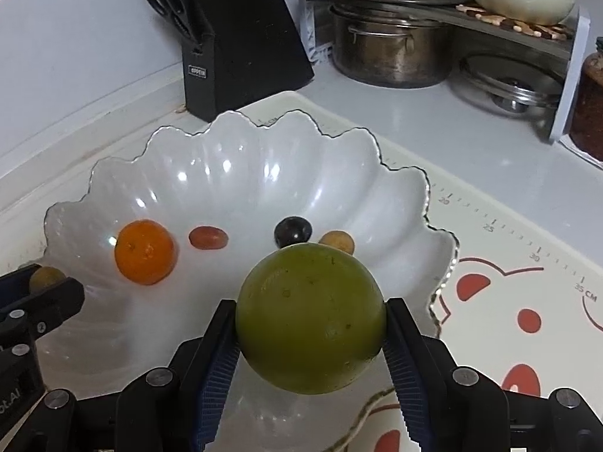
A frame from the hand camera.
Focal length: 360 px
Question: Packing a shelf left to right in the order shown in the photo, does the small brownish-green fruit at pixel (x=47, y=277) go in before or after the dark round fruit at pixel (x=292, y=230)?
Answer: Before.

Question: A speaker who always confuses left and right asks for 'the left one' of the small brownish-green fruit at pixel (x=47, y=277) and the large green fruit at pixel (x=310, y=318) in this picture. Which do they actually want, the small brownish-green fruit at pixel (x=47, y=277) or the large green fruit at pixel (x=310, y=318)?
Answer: The large green fruit.

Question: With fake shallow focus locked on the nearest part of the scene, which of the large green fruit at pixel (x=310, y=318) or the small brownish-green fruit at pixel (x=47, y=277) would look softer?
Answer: The small brownish-green fruit.

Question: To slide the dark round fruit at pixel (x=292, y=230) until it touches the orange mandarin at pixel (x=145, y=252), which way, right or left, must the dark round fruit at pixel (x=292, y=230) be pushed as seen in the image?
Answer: Left.

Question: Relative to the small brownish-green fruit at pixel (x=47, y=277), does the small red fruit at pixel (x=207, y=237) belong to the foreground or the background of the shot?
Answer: The background.

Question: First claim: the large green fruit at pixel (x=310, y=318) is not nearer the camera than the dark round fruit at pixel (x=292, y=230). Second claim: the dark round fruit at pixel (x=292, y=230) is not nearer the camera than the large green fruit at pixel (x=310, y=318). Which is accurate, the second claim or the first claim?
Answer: The second claim.

